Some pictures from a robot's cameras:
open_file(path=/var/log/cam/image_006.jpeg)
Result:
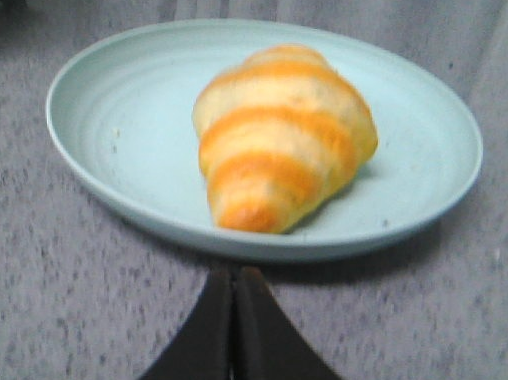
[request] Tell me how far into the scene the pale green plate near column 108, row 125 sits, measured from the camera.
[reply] 251 mm
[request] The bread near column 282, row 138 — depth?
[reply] 193 mm
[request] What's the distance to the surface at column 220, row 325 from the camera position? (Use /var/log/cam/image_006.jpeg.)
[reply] 88 mm
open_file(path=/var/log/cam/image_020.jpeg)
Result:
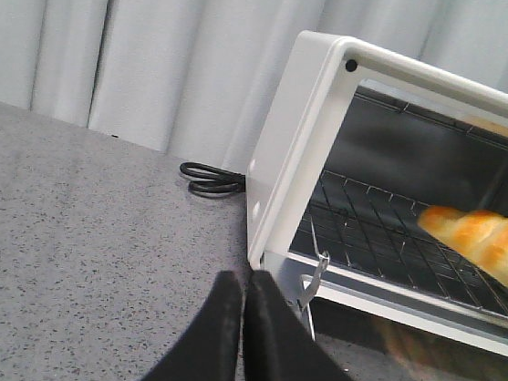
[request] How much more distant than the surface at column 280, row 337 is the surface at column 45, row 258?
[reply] 248 mm
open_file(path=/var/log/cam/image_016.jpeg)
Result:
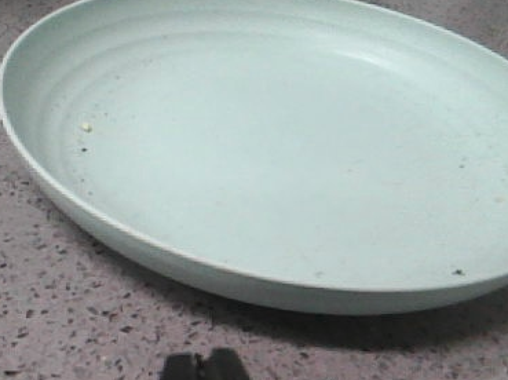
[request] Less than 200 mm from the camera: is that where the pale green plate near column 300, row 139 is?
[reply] no
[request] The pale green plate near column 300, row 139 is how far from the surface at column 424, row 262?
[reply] 74 mm
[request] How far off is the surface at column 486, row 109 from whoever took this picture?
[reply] 279 mm
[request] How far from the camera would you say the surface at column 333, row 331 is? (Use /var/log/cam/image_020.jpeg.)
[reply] 366 mm
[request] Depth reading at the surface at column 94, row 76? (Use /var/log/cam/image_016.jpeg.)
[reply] 271 mm
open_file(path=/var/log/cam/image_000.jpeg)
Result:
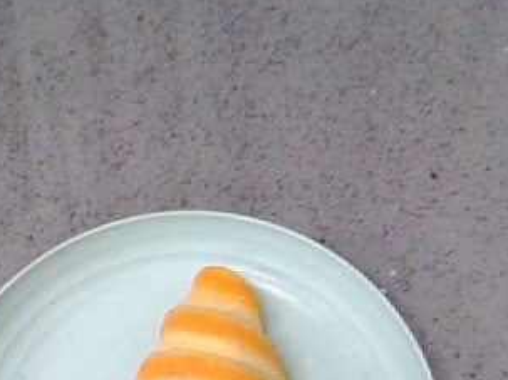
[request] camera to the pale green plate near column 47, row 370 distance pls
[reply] 352 mm
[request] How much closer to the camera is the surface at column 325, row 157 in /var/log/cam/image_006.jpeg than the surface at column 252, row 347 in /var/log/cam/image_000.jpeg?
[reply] 124 mm
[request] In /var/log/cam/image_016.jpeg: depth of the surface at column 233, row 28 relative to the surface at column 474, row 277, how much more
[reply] 145 mm
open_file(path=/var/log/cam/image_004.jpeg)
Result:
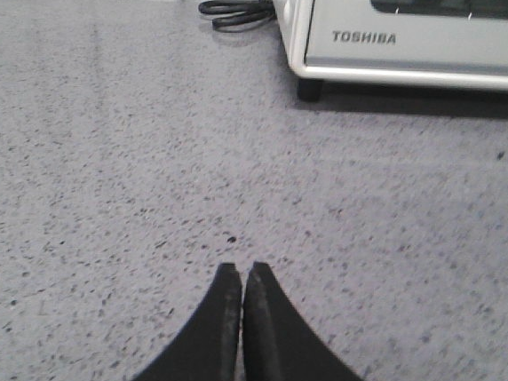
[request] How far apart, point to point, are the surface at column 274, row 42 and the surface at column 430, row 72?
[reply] 198 mm
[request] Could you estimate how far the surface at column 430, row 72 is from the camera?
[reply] 283 mm
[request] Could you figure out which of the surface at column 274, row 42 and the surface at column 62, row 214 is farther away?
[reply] the surface at column 274, row 42
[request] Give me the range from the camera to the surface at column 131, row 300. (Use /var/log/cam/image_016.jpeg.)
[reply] 184 mm
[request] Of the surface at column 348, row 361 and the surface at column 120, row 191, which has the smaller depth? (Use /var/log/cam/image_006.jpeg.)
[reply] the surface at column 348, row 361
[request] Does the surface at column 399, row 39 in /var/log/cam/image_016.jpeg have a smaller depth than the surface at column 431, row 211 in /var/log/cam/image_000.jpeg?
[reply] yes
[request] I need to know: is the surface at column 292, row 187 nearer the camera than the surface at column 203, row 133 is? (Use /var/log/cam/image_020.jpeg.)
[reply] yes
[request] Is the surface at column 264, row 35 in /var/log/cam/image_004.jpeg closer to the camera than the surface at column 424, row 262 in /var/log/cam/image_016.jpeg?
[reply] no
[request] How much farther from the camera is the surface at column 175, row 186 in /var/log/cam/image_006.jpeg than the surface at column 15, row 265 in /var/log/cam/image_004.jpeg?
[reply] 35 mm
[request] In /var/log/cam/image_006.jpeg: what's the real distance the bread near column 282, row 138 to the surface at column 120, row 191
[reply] 75 mm
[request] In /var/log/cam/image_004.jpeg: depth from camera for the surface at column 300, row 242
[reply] 207 mm
